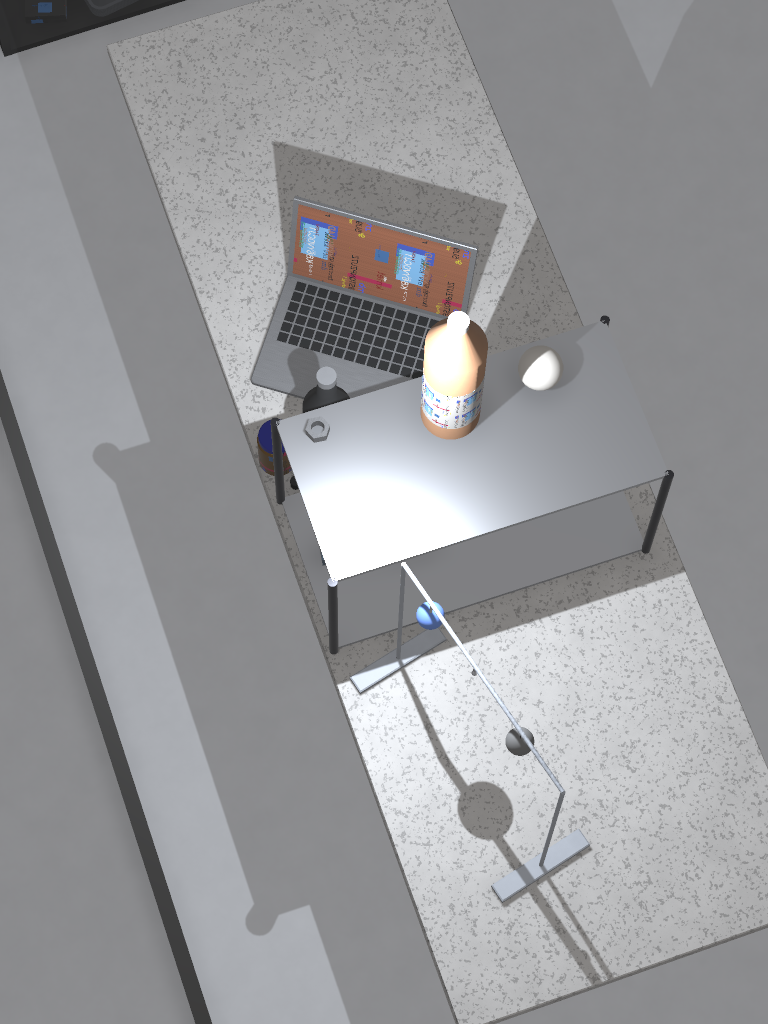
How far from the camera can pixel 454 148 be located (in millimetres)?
4242

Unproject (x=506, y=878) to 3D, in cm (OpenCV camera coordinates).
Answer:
(18.3, 54.9, 378.0)

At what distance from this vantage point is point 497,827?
12.535ft

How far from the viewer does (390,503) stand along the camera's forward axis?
144.50 inches

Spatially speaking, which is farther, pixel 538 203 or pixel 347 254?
pixel 538 203

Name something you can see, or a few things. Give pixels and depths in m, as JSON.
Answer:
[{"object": "ball", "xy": [518, 742], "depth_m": 3.449}, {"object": "laptop", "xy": [359, 301], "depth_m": 4.123}]

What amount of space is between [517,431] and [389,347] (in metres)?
0.448

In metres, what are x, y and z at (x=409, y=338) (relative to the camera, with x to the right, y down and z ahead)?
(0.041, -0.282, 4.100)

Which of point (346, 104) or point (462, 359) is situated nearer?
point (462, 359)

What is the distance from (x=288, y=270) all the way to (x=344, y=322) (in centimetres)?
12.8

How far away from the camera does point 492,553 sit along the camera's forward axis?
3971mm

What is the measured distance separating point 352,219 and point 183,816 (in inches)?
49.39

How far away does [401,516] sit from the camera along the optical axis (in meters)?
3.663

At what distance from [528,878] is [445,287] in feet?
3.135

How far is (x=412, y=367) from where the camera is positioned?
13.393 feet

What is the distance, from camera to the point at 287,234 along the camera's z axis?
13.714 ft

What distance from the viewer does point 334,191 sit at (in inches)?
165.75
